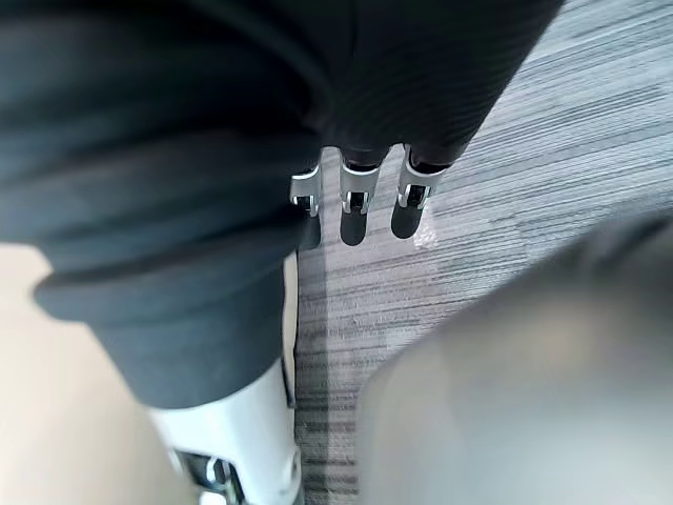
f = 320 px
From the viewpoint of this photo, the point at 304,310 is 55.3 cm away.
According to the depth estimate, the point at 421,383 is 18.4 cm from the camera.
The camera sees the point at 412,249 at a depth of 51.0 cm.
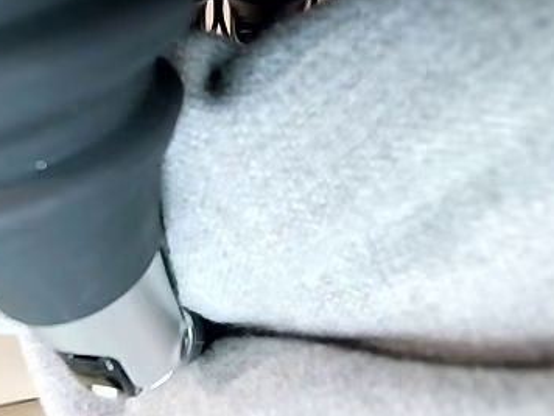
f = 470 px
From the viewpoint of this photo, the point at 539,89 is 7.3 cm away.
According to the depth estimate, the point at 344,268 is 8.0 cm from the camera.
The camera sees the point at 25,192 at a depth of 5.7 cm.
